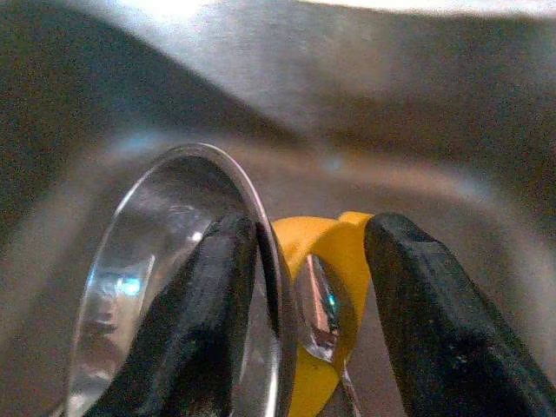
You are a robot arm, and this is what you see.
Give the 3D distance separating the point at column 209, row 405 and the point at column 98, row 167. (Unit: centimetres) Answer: 27.8 cm
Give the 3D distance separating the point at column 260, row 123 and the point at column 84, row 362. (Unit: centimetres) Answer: 19.0 cm
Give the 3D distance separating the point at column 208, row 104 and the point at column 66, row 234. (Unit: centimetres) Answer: 14.9 cm
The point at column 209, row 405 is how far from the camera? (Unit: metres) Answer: 0.060 m
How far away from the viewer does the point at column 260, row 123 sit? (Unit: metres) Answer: 0.269 m
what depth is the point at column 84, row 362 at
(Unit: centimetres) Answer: 17.4 cm
